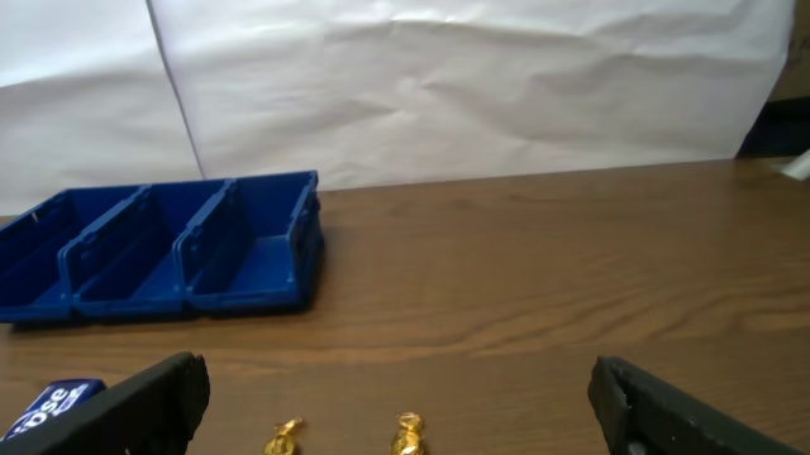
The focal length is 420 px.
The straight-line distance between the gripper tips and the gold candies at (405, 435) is 0.19 m.
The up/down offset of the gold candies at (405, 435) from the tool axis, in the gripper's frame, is 0.17 m down.
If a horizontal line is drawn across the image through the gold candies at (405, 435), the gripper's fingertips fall above it.
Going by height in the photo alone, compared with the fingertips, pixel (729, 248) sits higher.
